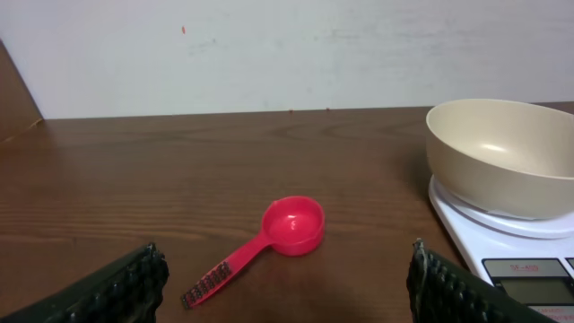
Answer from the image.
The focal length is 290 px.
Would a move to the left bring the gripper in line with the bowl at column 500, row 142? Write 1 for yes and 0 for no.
0

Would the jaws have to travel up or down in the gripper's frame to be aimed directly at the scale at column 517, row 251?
Down.

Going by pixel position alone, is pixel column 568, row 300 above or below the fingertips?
Below.

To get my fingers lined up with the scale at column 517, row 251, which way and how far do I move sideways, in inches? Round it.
8 inches right.

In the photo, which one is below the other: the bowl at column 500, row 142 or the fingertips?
The fingertips.

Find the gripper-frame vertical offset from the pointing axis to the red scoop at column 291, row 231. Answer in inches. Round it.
5 inches down.

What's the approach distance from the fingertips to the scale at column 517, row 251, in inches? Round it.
5 inches.

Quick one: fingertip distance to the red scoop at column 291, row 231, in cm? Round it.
22 centimeters.

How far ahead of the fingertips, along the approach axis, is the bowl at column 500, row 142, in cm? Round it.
26 centimeters.

